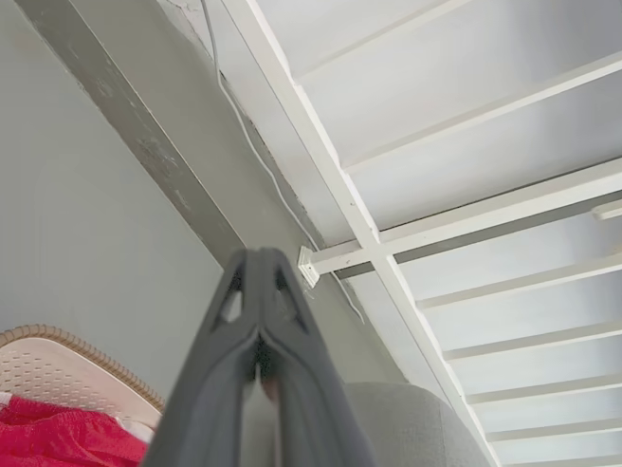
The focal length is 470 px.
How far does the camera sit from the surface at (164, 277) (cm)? 71.7 centimeters
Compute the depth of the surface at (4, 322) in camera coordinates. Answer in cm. 45.9 centimeters
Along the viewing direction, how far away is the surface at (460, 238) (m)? 1.180 meters
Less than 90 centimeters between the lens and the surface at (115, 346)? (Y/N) Y
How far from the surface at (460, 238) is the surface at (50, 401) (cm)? 98.5 centimeters
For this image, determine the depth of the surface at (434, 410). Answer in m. 0.756 meters
